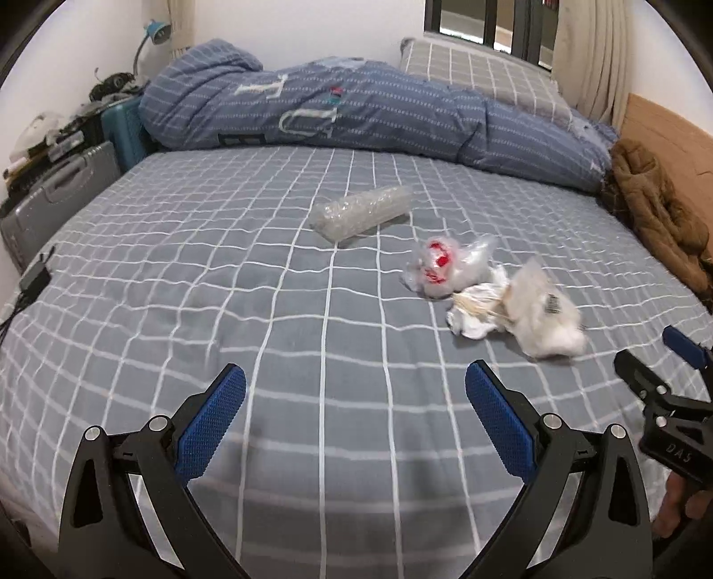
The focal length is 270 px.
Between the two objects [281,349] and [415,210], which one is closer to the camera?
[281,349]

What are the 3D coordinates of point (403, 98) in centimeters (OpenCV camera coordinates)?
(12.0, -47.3, 53.6)

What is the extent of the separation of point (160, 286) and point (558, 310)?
0.408 m

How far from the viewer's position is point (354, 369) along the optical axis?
200 mm

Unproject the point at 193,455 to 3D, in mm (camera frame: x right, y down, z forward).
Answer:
(-48, 49, 62)

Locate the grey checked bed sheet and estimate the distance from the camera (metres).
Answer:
(312, 339), 0.214 metres

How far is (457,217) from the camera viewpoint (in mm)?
407

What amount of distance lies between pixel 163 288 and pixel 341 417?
22.7cm

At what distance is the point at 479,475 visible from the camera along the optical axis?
14.2 cm

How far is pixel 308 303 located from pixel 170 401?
14.6 cm

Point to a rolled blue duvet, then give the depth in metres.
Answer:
(357, 116), 0.572 metres

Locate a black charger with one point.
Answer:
(36,279)

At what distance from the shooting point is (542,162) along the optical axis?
594 mm

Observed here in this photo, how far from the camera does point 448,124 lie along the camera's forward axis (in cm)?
56.0

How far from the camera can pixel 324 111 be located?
1.877 feet

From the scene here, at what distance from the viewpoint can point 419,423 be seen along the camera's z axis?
0.174m

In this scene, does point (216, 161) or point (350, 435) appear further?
point (216, 161)

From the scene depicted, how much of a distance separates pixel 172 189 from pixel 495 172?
815 millimetres

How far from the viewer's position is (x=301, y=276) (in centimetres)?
27.0

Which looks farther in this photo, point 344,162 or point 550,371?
point 344,162
